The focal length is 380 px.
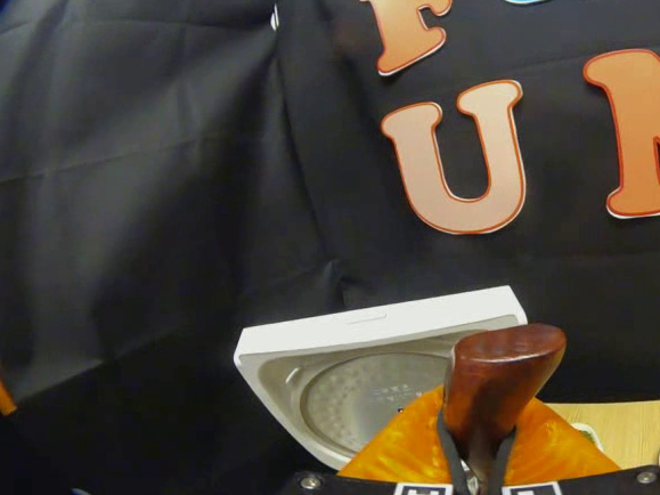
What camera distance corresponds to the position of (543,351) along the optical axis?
0.257 feet

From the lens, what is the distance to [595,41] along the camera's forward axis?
405mm

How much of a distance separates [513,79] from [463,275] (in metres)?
0.48

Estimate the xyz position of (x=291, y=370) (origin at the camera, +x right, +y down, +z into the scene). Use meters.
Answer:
(-0.041, 0.118, 0.307)

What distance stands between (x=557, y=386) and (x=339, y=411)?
594 mm

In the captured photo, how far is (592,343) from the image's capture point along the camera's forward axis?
566mm

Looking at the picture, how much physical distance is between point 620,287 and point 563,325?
0.15m

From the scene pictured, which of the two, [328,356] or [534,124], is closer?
[328,356]

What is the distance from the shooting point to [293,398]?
0.32m

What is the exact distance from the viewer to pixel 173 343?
2.479ft

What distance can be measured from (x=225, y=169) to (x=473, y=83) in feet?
2.00

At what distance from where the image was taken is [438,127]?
691mm

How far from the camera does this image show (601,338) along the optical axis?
0.55 metres

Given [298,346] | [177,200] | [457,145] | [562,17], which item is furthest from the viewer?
[177,200]

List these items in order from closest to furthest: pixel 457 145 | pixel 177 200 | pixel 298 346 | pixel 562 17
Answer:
pixel 298 346 < pixel 562 17 < pixel 457 145 < pixel 177 200

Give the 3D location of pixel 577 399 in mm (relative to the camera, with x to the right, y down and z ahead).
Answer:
(503, 408, 617)

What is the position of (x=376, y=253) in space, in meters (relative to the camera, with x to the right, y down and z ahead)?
(0.117, 0.018, 0.921)

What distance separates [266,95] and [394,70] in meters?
0.39

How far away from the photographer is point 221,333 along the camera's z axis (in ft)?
2.75

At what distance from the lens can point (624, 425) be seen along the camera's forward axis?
41.7cm

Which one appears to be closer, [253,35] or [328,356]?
[328,356]

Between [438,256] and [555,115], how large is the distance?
427mm

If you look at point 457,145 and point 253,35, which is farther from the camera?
point 253,35
